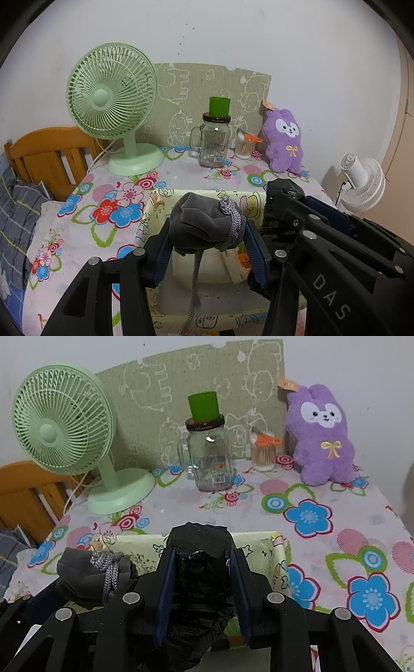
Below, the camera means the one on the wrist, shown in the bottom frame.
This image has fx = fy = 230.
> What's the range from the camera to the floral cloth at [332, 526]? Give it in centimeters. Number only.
31.1
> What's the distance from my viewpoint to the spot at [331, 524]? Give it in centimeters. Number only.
31.6
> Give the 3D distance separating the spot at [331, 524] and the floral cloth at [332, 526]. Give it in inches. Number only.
0.2
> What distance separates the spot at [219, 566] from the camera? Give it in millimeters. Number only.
113
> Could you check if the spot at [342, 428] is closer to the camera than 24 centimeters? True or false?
false
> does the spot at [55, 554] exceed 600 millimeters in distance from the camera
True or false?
false
